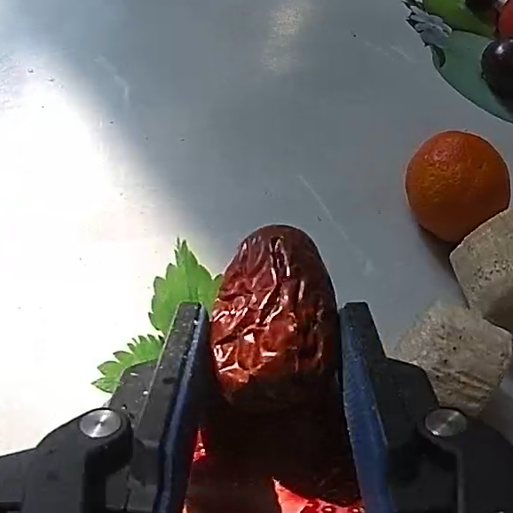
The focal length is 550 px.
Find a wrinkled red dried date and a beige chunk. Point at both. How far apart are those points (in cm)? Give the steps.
Wrinkled red dried date: pixel (273, 313), depth: about 10.9 cm
Beige chunk: pixel (461, 349), depth: about 11.0 cm
Difference in the image plane: about 4.2 cm
Depth difference = 11.0 - 10.9 = 0.1 cm
Distance = sqrt(difference in the image plane^2 + depth difference^2) = sqrt(4.2^2 + 0.1^2) = 4.2 cm
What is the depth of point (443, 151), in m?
0.148
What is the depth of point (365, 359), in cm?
9.6
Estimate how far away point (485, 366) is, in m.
0.107
